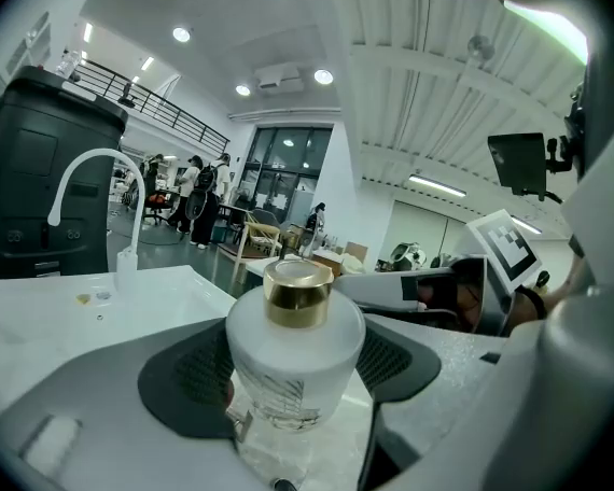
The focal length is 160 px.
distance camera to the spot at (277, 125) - 5.2 m
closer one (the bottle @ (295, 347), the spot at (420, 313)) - the bottle @ (295, 347)
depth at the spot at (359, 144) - 2.5 m
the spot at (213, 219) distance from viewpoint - 2.3 m
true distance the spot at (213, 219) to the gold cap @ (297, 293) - 2.7 m
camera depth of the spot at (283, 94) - 4.3 m
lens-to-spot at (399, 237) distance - 4.3 m
